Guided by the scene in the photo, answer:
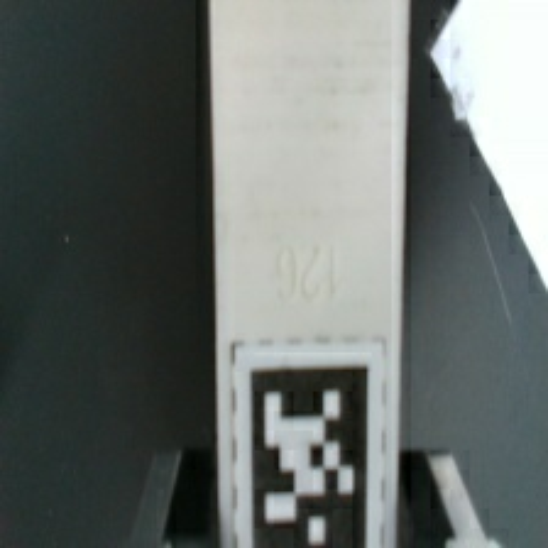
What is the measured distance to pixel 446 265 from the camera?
11.7 cm

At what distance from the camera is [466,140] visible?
0.368 feet

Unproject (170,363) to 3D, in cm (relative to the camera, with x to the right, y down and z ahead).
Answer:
(-3.3, 1.6, 11.9)

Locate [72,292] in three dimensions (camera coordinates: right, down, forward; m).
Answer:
(-0.061, 0.004, 0.115)

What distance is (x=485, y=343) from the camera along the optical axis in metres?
0.121

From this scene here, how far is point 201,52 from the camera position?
10.7 centimetres

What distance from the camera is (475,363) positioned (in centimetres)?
12.1

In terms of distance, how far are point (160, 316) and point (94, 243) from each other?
0.073 feet

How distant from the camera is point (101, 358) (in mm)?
118

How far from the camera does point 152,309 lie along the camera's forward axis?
116 millimetres

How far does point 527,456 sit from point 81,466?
0.470 feet

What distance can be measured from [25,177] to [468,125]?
127mm

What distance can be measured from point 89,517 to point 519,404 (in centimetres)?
13.9

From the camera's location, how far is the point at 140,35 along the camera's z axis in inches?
4.17

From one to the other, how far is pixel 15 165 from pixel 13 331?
0.093 feet

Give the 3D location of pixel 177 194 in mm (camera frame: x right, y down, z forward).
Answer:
(-29, -12, 112)

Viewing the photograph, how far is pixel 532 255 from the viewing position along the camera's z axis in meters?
0.117

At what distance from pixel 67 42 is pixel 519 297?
138 millimetres
